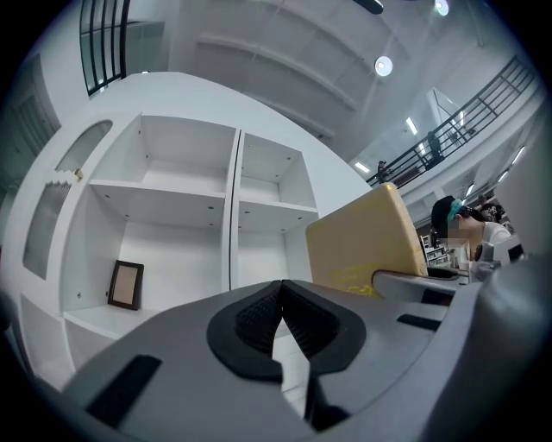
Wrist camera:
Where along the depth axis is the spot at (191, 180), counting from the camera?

roughly 51.1 centimetres

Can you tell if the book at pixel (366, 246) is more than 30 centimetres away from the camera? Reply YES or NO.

NO

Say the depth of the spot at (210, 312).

roughly 6.0 centimetres

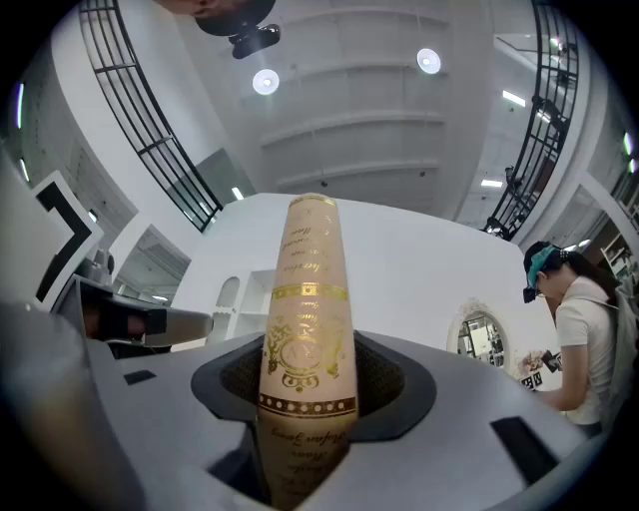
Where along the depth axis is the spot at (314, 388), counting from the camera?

roughly 6.2 centimetres

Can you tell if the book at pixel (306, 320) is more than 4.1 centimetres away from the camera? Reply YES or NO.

YES

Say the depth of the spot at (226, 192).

roughly 339.1 centimetres

